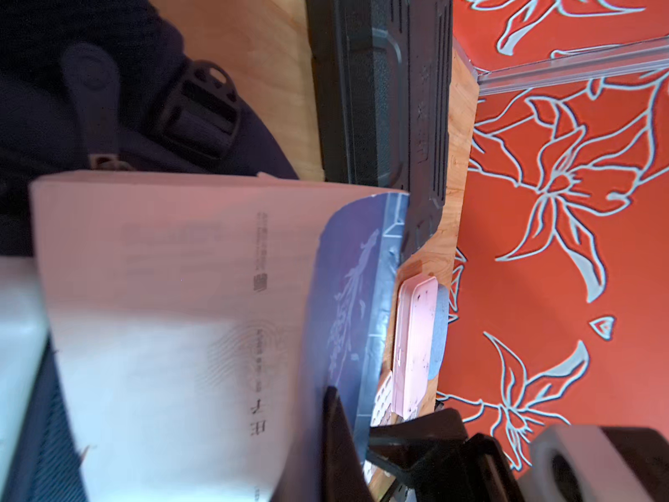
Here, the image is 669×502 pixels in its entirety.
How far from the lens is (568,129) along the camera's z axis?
56.7 centimetres

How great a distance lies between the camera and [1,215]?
0.247 ft

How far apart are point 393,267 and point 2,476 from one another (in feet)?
0.486

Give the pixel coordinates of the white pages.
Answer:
[173,304]

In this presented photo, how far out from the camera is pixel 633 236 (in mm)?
525

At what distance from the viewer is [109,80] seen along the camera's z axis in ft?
0.276

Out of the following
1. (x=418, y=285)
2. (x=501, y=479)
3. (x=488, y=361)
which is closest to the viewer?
(x=501, y=479)

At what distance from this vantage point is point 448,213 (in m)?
0.552

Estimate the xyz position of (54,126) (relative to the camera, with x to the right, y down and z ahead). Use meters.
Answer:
(-0.086, -0.036, 0.081)

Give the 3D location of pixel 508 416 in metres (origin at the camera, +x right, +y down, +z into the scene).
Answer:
(0.396, 0.352, 0.675)

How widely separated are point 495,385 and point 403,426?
621mm

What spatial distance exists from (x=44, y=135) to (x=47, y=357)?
0.068 meters

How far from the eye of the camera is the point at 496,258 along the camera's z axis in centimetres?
66.3

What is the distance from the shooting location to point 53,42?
0.075 meters

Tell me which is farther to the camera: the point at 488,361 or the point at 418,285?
the point at 488,361

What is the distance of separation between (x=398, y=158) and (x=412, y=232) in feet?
0.230

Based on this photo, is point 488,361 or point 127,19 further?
point 488,361

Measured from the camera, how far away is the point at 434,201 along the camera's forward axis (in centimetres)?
30.2
